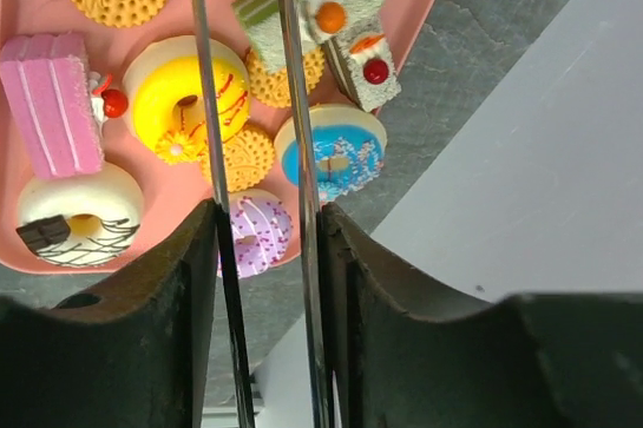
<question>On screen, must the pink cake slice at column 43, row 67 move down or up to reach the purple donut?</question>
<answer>down</answer>
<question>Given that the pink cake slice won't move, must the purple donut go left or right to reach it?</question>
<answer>left</answer>
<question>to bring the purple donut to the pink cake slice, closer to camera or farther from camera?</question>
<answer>closer</answer>
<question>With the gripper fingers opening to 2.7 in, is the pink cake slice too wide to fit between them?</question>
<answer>no</answer>
